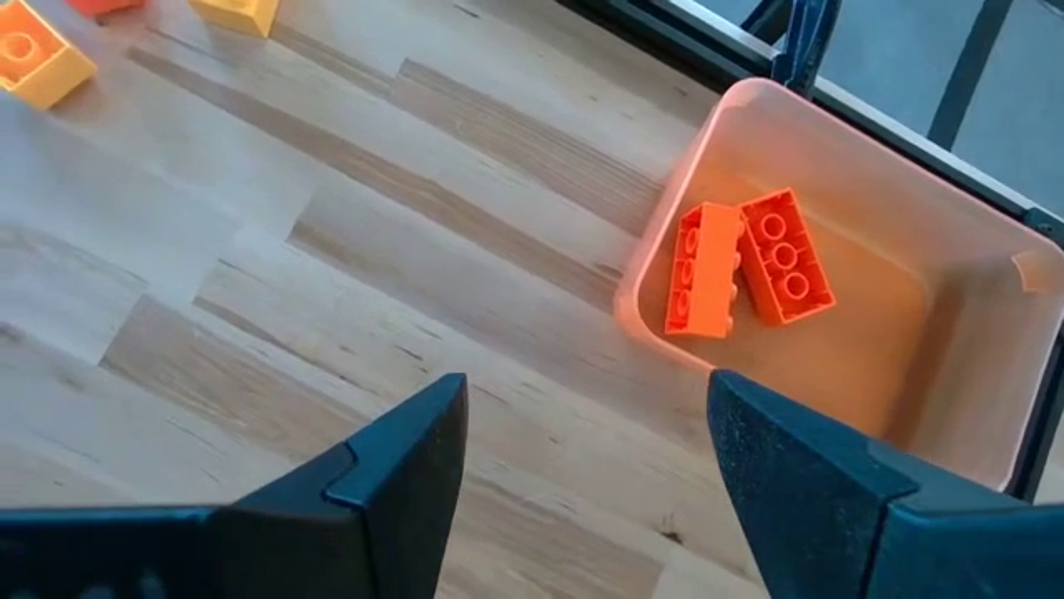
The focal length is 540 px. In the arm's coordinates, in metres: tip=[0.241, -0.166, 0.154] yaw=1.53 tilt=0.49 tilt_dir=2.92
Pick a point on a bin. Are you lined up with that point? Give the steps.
Bin: pixel (983, 415)
Where the gripper would land: (531, 376)
Offset right in the image ≈ 0.217 m
Offset up in the image ≈ -0.019 m
Image right, in the arm's axes = (cos(yaw), sin(yaw)) = (cos(1.53), sin(1.53)) = (0.041, 0.999)
Image up, in the arm's axes = (-sin(yaw), cos(yaw)) = (-0.999, 0.041)
Move = offset right * image right + offset up * image up = 0.217 * (0.041, 0.999) + (-0.019) * (-0.999, 0.041) = (0.028, 0.216) m
Goal = tip + move = (0.241, -0.166) + (0.028, 0.216) = (0.269, 0.050) m
Length of the move = sqrt(0.028^2 + 0.216^2) = 0.218 m
Lined up (within 0.02 m)? 0.218 >= 0.02, so no
